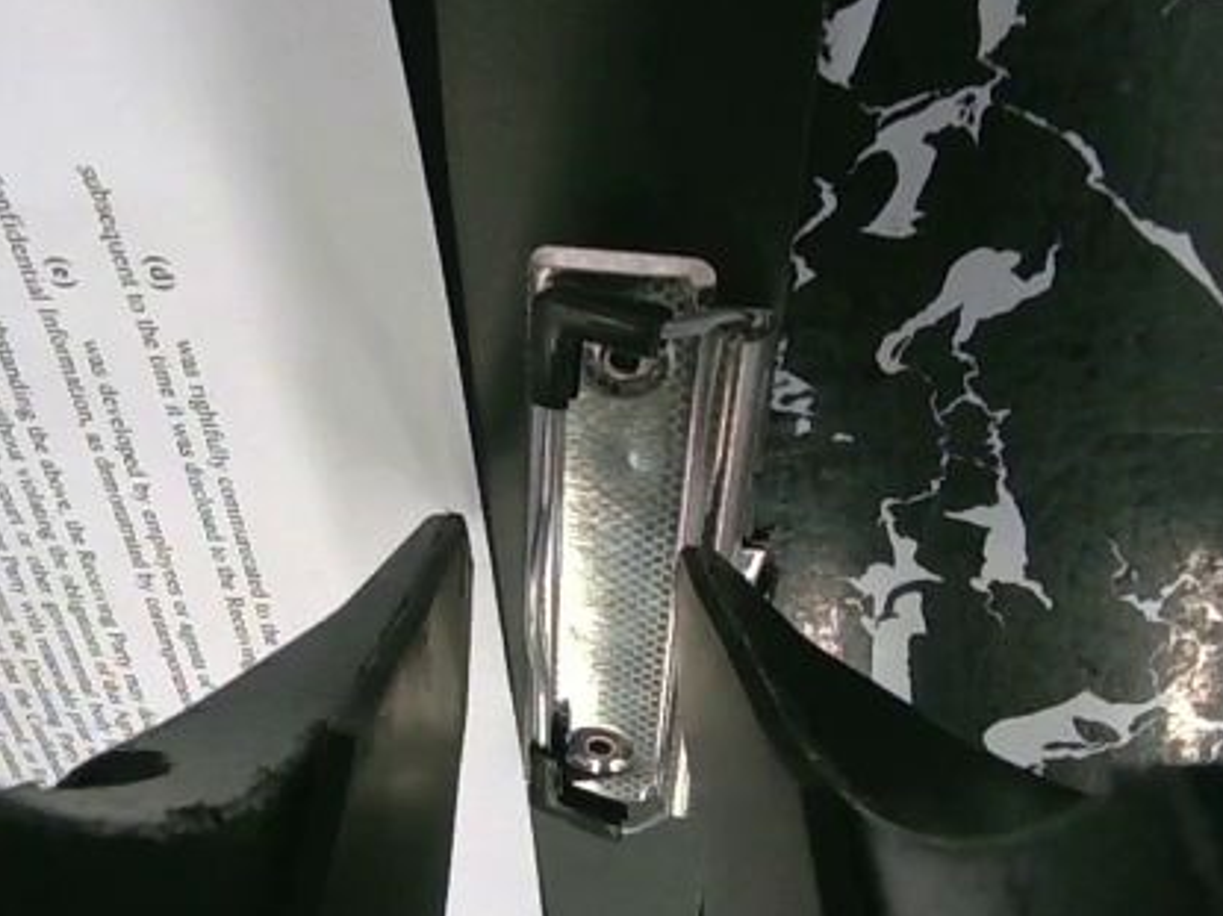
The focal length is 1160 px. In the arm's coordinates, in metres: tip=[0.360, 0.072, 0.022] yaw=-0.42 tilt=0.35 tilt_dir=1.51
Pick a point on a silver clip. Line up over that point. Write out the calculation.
Silver clip: pixel (652, 378)
Going straight down, the gripper lands at: (567, 539)
Error right in the picture ≈ 0.011 m
Error up in the picture ≈ 0.028 m
Picture right, in the arm's axes = (cos(yaw), sin(yaw)) = (cos(-0.42), sin(-0.42)) = (0.913, -0.408)
Picture up, in the arm's axes = (-sin(yaw), cos(yaw)) = (0.408, 0.913)
Move = error right × picture right + error up × picture up = 0.011 × (0.913, -0.408) + 0.028 × (0.408, 0.913) = (0.021, 0.021) m
New position = tip + move = (0.360, 0.072) + (0.021, 0.021) = (0.381, 0.093) m
Length of the move = √(0.021² + 0.021²) = 0.030 m
Lined up before moving (within 0.02 m)? 0.030 ≥ 0.02, so no
